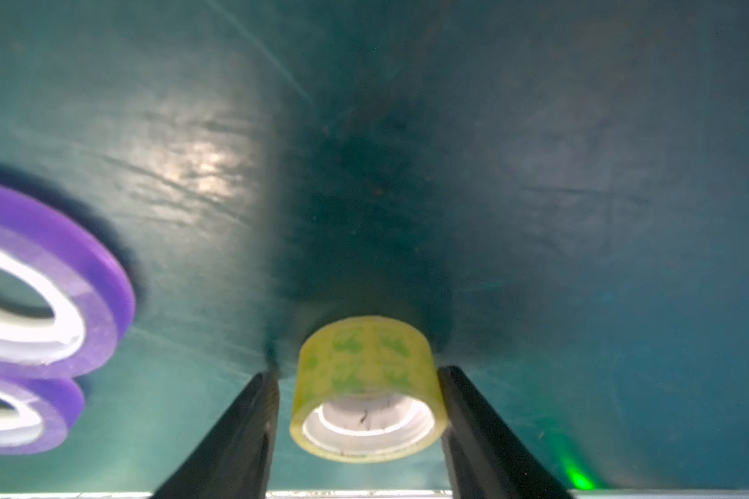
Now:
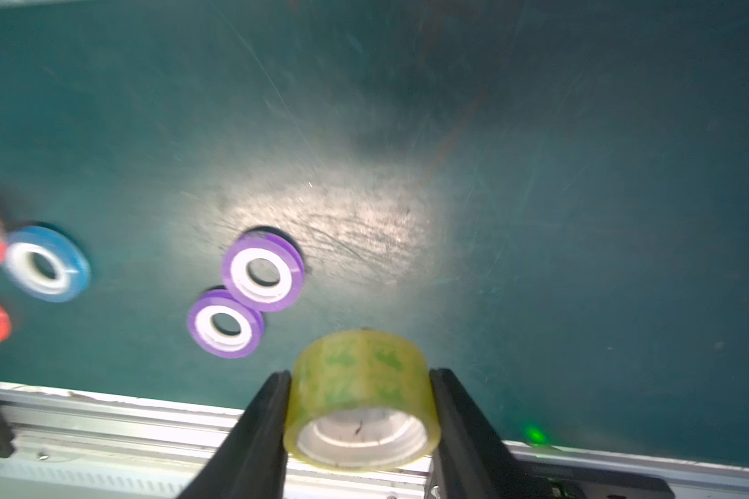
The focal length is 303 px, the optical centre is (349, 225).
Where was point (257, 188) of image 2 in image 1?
out of view
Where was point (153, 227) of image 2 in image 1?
out of view
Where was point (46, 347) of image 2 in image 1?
out of view
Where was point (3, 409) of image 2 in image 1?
out of view
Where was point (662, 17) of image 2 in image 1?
out of view
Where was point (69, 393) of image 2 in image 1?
out of view
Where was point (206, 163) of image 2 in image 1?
out of view
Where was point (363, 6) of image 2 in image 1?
out of view
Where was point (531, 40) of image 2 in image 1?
out of view
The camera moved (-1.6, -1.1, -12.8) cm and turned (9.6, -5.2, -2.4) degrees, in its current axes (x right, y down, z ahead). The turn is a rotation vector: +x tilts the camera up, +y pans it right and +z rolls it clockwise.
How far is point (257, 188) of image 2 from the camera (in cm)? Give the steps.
Same point in image 1: out of view, so can't triangulate
Estimated depth ≈ 18.3 cm
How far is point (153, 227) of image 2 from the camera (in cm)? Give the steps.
Same point in image 1: out of view, so can't triangulate
Estimated depth ≈ 19.8 cm
